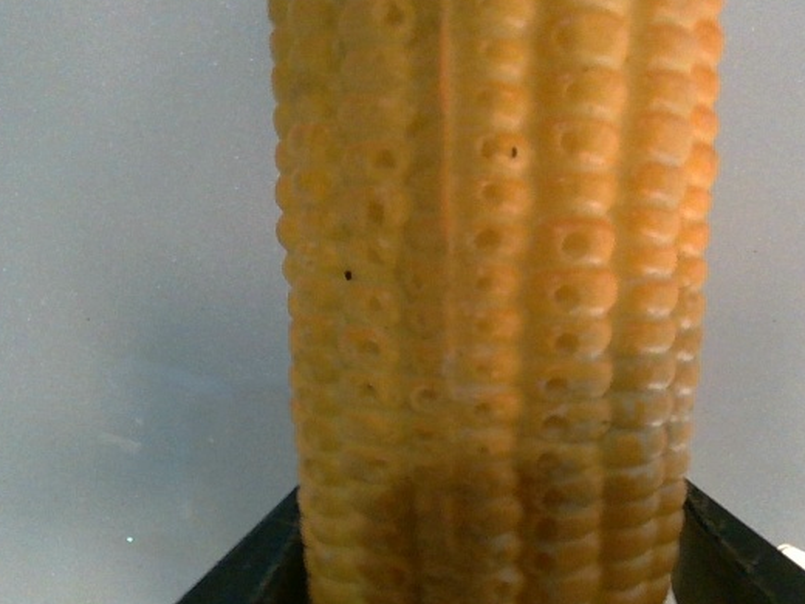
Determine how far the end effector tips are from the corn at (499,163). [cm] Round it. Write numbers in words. Six centimetres.
